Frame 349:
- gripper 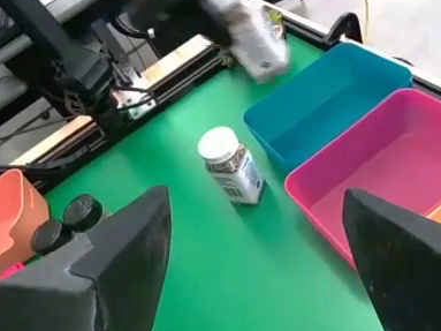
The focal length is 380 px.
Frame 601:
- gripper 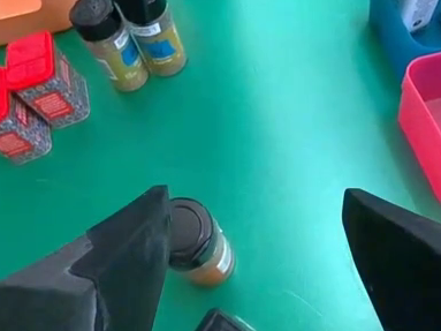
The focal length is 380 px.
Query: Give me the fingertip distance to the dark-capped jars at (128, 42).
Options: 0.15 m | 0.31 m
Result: 0.31 m
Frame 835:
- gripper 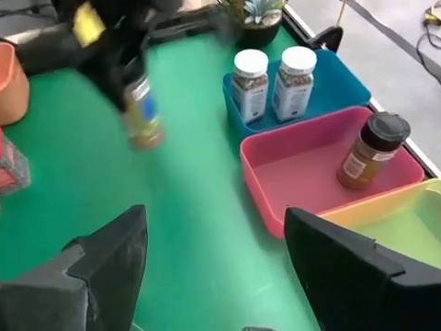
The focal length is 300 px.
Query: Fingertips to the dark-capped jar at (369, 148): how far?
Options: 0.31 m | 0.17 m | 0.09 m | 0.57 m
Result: 0.31 m
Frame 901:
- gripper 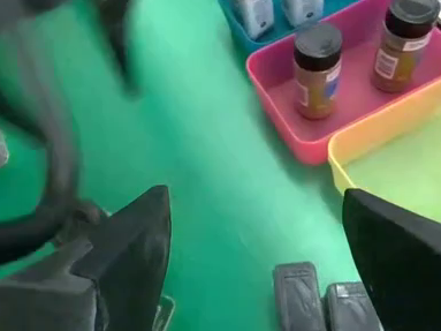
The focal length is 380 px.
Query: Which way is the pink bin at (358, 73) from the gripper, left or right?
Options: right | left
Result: right
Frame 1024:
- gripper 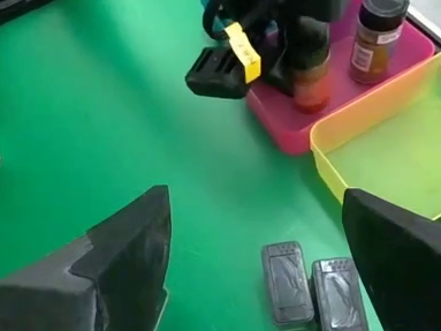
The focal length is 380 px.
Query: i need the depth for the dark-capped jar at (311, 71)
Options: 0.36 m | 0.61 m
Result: 0.36 m
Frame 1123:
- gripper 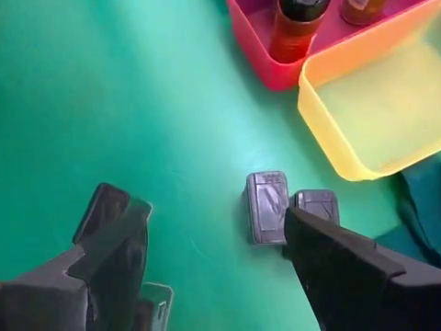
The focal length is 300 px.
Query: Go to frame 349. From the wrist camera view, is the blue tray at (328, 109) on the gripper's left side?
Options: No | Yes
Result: No
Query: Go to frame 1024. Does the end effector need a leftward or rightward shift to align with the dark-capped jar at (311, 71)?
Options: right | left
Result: right
